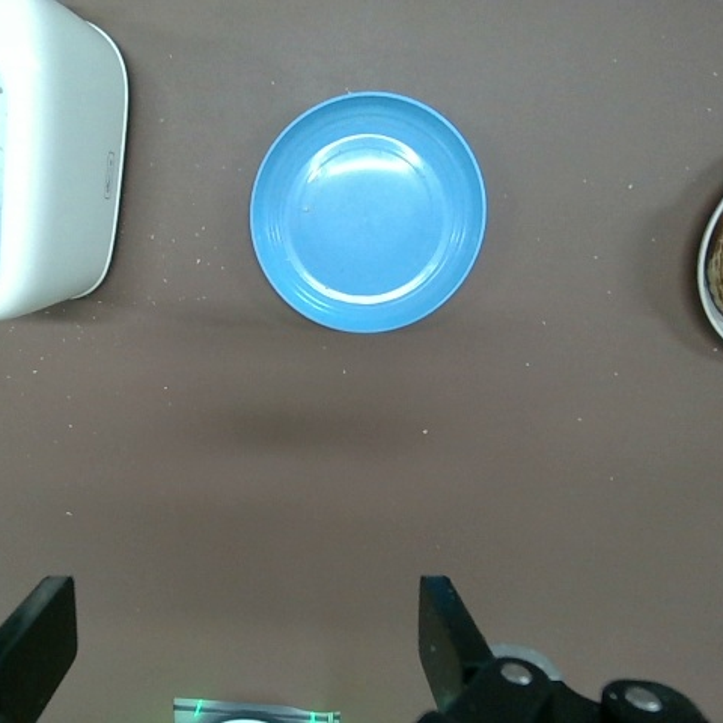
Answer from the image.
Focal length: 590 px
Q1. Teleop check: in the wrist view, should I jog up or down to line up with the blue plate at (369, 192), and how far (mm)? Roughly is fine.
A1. up 184

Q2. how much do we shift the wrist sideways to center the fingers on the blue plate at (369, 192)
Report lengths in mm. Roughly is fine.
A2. right 81

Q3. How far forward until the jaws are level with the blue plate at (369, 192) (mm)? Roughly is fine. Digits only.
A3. 358

